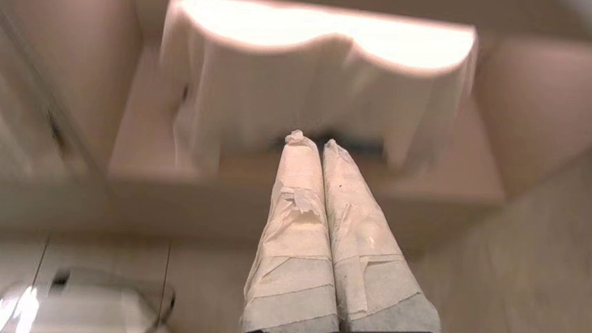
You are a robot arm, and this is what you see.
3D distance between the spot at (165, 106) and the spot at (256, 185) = 10.2 inches
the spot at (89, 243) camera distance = 39.1 inches
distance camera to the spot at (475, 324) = 41.9 inches
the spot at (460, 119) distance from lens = 35.2 inches
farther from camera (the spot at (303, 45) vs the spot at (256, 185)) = The spot at (256, 185)
